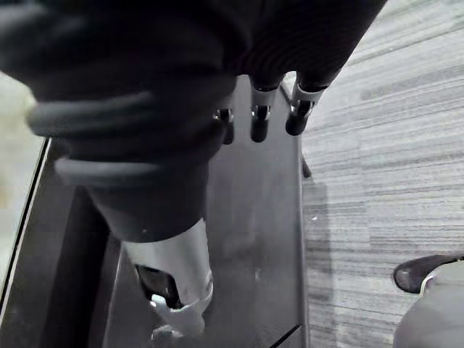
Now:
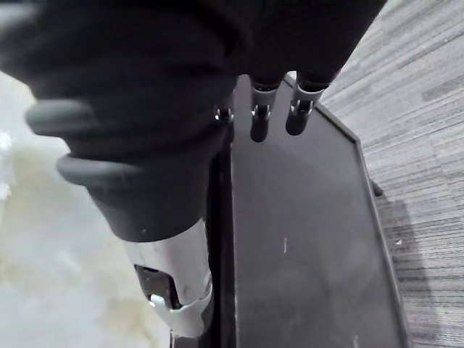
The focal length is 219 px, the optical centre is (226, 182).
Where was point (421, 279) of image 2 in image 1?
[326, 250]
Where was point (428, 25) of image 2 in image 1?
[381, 32]
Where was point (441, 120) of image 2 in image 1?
[370, 119]
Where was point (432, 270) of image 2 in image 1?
[335, 243]
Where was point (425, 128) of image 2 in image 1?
[356, 123]
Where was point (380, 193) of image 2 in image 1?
[309, 175]
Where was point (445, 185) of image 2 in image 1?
[360, 175]
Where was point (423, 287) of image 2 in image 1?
[326, 257]
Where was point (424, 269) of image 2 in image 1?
[329, 242]
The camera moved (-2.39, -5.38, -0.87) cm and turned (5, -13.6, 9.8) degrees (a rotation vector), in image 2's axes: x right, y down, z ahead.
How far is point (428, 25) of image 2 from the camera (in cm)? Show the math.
Match in image 1: (381, 32)
Lens distortion: too large to triangulate
Depth ≈ 58.5 cm
